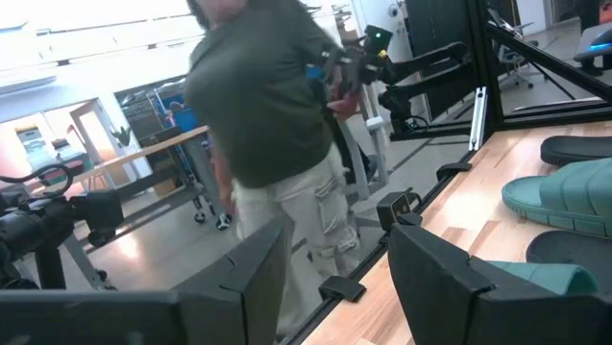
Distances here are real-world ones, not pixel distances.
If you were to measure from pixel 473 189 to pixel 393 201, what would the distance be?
6.14 inches

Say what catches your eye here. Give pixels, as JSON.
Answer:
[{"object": "green shirt", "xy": [268, 105]}]

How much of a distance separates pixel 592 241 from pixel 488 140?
1.311 ft

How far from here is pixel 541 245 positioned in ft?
1.130

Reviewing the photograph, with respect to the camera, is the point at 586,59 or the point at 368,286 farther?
the point at 586,59

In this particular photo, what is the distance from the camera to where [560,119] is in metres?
0.630

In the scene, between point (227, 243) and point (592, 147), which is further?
point (227, 243)

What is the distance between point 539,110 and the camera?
69.7cm

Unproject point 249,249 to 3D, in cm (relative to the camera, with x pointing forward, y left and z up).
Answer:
(7.7, 1.4, -1.9)

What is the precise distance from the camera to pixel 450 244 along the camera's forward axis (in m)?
0.080

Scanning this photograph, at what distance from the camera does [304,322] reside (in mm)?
358

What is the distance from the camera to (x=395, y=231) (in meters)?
0.095

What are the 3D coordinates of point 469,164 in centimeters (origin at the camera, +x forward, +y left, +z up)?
(59.4, -31.4, 1.5)

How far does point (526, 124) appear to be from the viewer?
0.675 meters

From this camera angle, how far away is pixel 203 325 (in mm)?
41

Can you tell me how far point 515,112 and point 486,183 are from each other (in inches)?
13.25

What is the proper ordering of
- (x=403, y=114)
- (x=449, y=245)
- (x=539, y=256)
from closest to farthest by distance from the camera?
(x=449, y=245), (x=539, y=256), (x=403, y=114)

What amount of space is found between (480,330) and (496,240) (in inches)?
15.15
